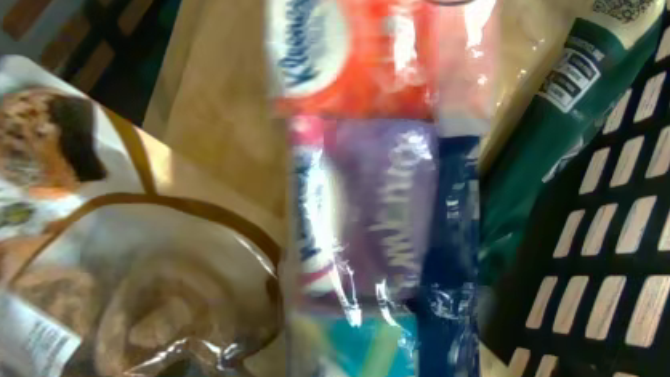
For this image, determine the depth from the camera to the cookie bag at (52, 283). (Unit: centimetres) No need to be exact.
20 centimeters.
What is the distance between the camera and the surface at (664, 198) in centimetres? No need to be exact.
19 centimeters.
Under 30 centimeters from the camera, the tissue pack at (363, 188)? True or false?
True.
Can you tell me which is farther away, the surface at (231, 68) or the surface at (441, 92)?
The surface at (231, 68).
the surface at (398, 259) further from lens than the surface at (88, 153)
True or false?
False.
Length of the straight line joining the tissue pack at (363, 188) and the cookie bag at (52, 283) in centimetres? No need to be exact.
13 centimeters.
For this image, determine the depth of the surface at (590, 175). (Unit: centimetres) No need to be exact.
25 centimeters.
